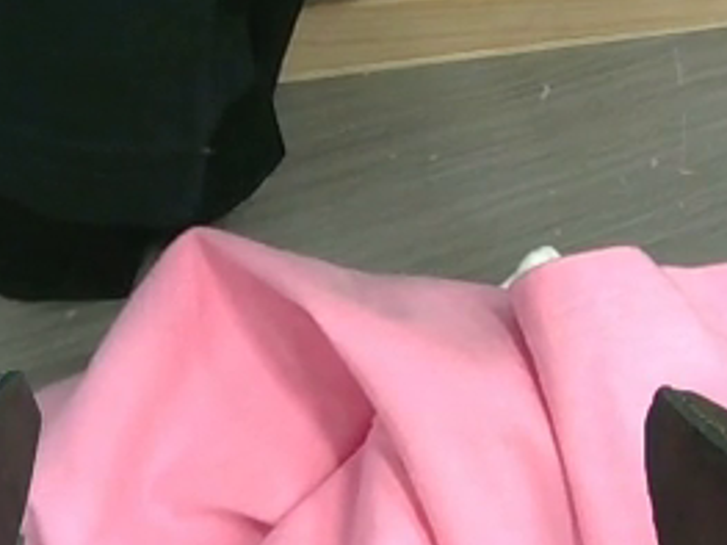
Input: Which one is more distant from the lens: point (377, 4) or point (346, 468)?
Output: Point (377, 4).
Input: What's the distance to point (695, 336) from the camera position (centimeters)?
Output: About 31.1 cm.
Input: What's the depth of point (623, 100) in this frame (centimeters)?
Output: About 62.0 cm.
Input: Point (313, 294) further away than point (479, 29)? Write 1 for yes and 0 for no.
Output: 0
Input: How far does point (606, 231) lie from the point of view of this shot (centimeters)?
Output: About 56.4 cm.
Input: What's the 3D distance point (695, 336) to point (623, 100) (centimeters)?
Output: About 33.4 cm.
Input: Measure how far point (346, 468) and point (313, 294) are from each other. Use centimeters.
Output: About 5.2 cm.
